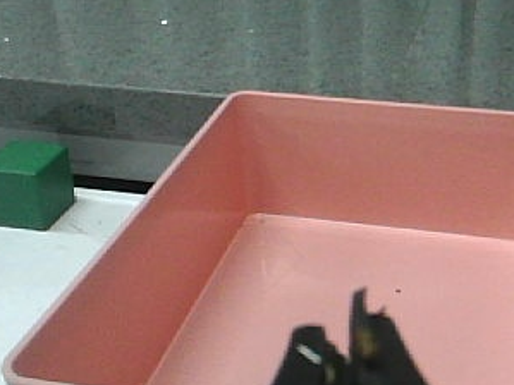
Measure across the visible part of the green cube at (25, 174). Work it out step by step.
Physical span ≈ 6.7 cm
Endpoints: (25, 141), (25, 227)
Apparent span = 227 − 141 = 86 px
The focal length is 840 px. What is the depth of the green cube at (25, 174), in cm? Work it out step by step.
Distance = focal length × physical span ÷ apparent span = 840 × 6.7 ÷ 86 = 65.4 cm
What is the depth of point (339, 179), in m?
0.622
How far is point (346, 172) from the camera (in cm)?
61.8
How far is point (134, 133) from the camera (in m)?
0.663
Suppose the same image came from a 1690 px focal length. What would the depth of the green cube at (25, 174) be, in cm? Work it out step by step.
Distance = focal length × physical span ÷ apparent span = 1690 × 6.7 ÷ 86 = 131.7 cm
